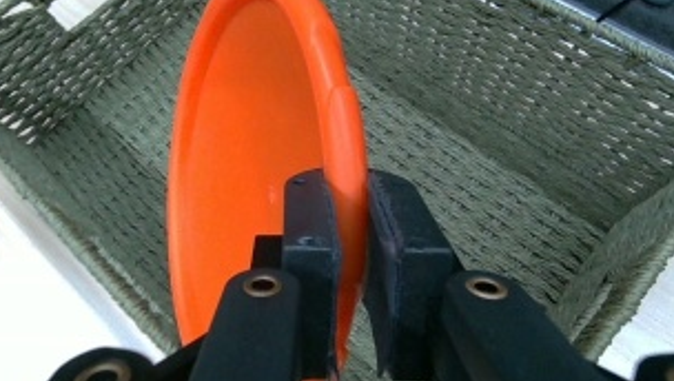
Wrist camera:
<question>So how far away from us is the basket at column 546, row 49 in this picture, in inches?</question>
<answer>That's 11 in.</answer>
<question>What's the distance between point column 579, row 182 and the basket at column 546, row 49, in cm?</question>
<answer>Estimated: 11 cm.</answer>
